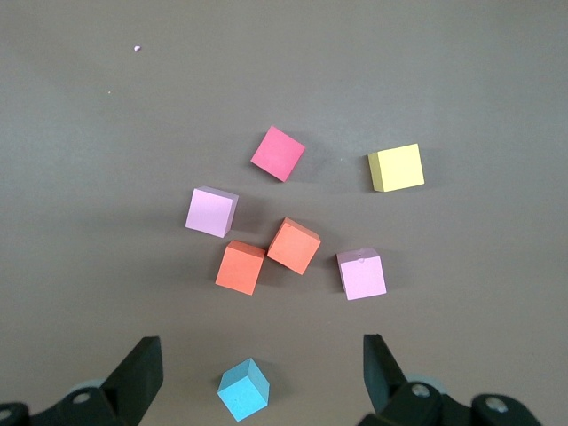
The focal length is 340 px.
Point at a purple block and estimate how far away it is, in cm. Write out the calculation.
Pixel: (359, 265)
Opposite edges: (341, 277), (381, 269)
Span in pixels = sqrt((381 - 341)^2 + (277 - 269)^2) = 41 px
Real span ≈ 6.1 cm
Distance from the camera = focal length * real span / span in pixels = 340 * 6.1 / 41 = 50.6 cm
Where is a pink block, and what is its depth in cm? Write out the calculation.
Pixel: (279, 153)
Opposite edges: (267, 171), (289, 137)
Span in pixels = sqrt((289 - 267)^2 + (171 - 137)^2) = 40 px
Real span ≈ 5.9 cm
Distance from the camera = focal length * real span / span in pixels = 340 * 5.9 / 40 = 50.2 cm
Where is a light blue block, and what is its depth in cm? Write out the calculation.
Pixel: (243, 388)
Opposite edges: (230, 369), (257, 410)
Span in pixels = sqrt((257 - 230)^2 + (410 - 369)^2) = 49 px
Real span ≈ 7.9 cm
Distance from the camera = focal length * real span / span in pixels = 340 * 7.9 / 49 = 54.8 cm
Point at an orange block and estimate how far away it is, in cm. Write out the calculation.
Pixel: (295, 244)
Opposite edges: (275, 236), (312, 256)
Span in pixels = sqrt((312 - 275)^2 + (256 - 236)^2) = 42 px
Real span ≈ 6.2 cm
Distance from the camera = focal length * real span / span in pixels = 340 * 6.2 / 42 = 50.2 cm
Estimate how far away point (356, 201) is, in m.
0.559
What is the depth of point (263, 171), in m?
0.558
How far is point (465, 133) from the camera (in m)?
0.538
